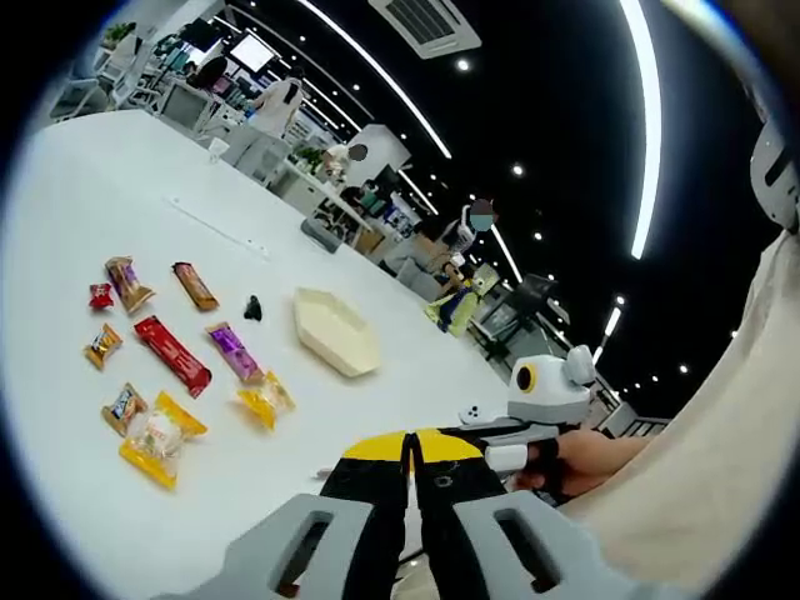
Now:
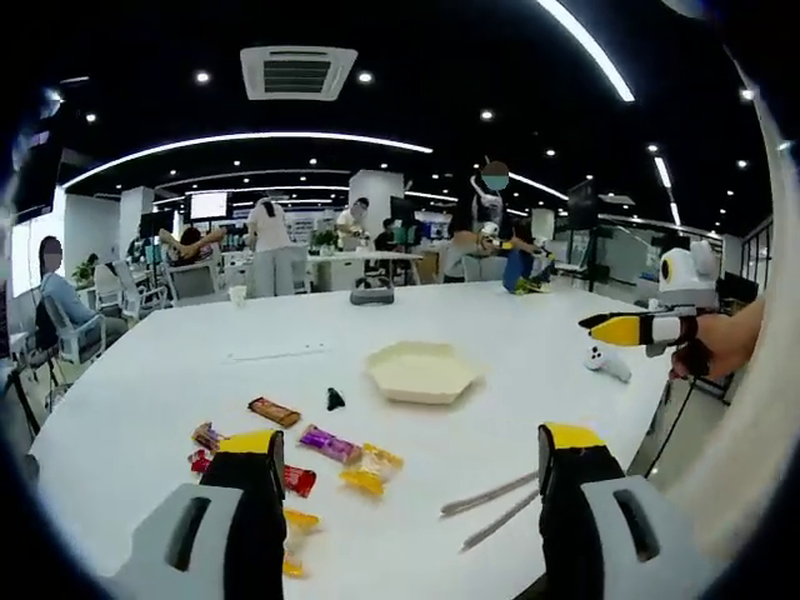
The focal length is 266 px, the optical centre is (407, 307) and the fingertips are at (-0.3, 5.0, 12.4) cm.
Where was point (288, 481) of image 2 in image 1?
[182, 370]
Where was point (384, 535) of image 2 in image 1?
[261, 473]
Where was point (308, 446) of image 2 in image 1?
[214, 343]
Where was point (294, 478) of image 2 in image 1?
[192, 370]
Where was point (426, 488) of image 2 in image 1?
[307, 443]
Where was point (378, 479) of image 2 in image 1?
[272, 413]
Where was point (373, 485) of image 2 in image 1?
[266, 417]
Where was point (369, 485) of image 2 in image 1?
[262, 415]
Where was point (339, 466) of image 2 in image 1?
[237, 381]
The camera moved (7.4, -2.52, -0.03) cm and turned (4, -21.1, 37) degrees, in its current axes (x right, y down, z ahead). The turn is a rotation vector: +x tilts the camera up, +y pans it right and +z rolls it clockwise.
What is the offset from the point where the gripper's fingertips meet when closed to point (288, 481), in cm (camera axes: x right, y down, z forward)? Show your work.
Match in image 1: (182, 370)
Lens distortion: significant, but it mostly cancels in the depth
Without the rotation = (182, 370) rotated by (-4, 21.1, -37) degrees = (377, 456)
Parallax in x = 377 - 288 = 89 px
Pixels from centre = 377 - 407 = -30 px
Depth = (focal length · move right - pixels from centre · move ahead) / parallax = (266 · 7.4 - (-30) · (-0.03)) / 89 = (1968.4 - 0.9) / 89 = 1967.5 / 89 = 22.1 cm
Right of the camera ≈ -12.9 cm
Down from the camera ≈ 18.9 cm
Offset = (right, down, depth) - fingertips = (-12.9, 18.9, 22.1) - (-0.3, 5.0, 12.4) = (-12.6, 13.9, 9.7) cm
Between the fingers? no
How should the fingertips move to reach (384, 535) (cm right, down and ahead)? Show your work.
Match in image 1: (261, 473)
Lens distortion: significant, but it mostly cancels in the depth
Without the rotation = (261, 473) rotated by (-4, 21.1, -37) degrees = (490, 515)
Parallax in x = 490 - 384 = 106 px
Pixels from centre = 490 - 407 = 83 px
Depth = (focal length · move right - pixels from centre · move ahead) / parallax = (266 · 7.4 - 83 · (-0.03)) / 106 = (1968.4 - (-2.49)) / 106 = 1970.89 / 106 = 18.6 cm
Right of the camera ≈ -2.2 cm
Down from the camera ≈ 22.1 cm
Offset = (right, down, depth) - fingertips = (-2.2, 22.1, 18.6) - (-0.3, 5.0, 12.4) = (-1.9, 17.1, 6.2) cm
Between the fingers? no
